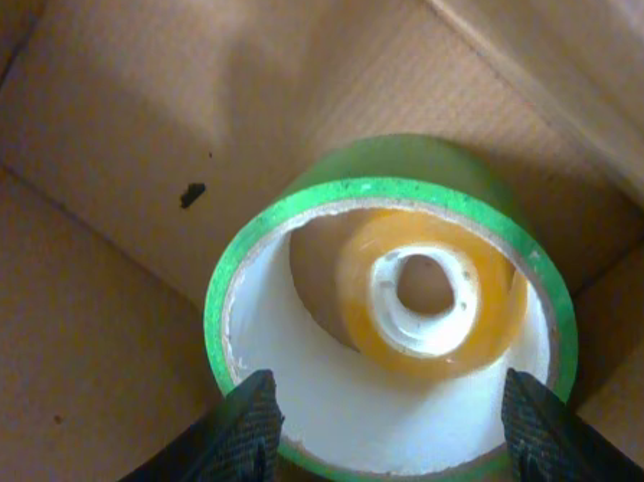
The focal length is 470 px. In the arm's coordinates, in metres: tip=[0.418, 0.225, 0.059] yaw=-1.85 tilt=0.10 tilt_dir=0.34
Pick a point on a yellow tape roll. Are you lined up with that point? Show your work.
Yellow tape roll: pixel (437, 346)
Spot straight below the gripper: (405, 261)
Gap right in the image ≈ 0.011 m
Gap up in the image ≈ -0.028 m
Image right, in the arm's axes = (cos(yaw), sin(yaw)) = (cos(-1.85), sin(-1.85)) = (-0.276, -0.961)
Image up, in the arm's axes = (-sin(yaw), cos(yaw)) = (0.961, -0.276)
Move = gap right × image right + gap up × image up = 0.011 × (-0.276, -0.961) + (-0.028) × (0.961, -0.276) = (-0.030, -0.003) m
Goal = tip + move = (0.418, 0.225) + (-0.030, -0.003) = (0.388, 0.222) m
Length of the move = √((-0.030)² + (-0.003)²) = 0.030 m
Lined up (within 0.02 m)? 0.030 ≥ 0.02, so no
